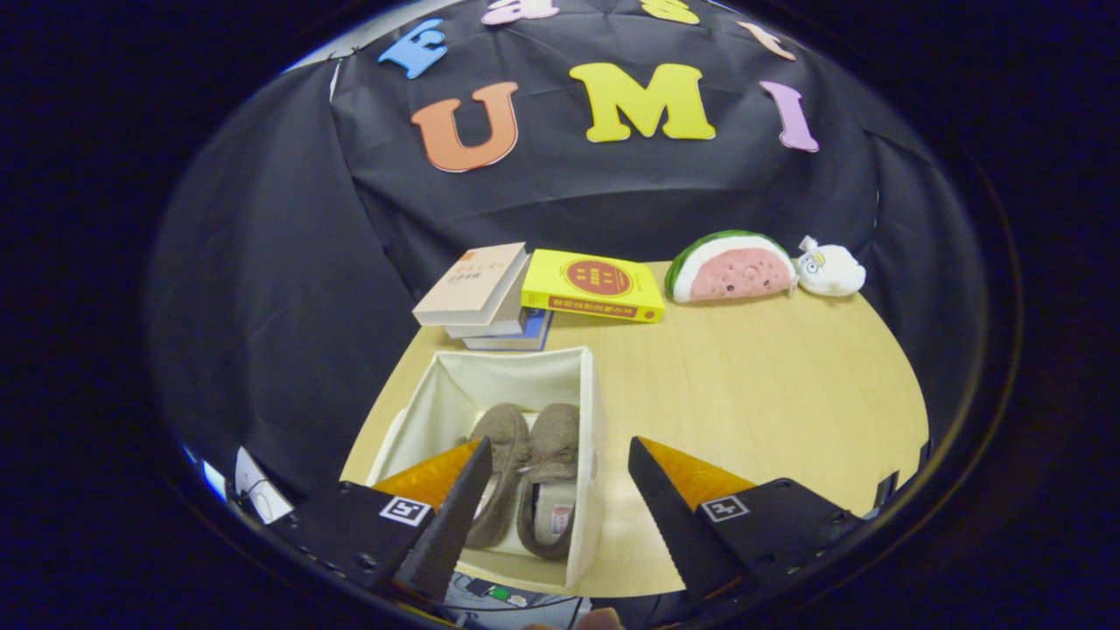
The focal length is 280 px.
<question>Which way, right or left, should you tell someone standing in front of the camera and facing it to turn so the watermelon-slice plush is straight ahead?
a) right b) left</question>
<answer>b</answer>
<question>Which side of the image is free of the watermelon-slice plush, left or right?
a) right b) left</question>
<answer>b</answer>
